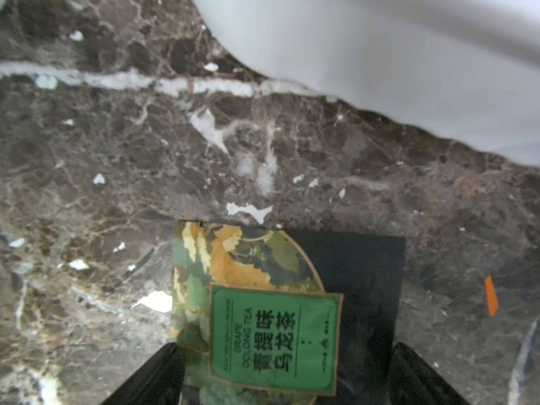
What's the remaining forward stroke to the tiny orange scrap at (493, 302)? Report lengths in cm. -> approximately 1.0 cm
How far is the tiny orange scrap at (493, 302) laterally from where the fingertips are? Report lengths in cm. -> 8.6 cm right
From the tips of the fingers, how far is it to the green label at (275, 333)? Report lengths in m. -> approximately 0.012 m
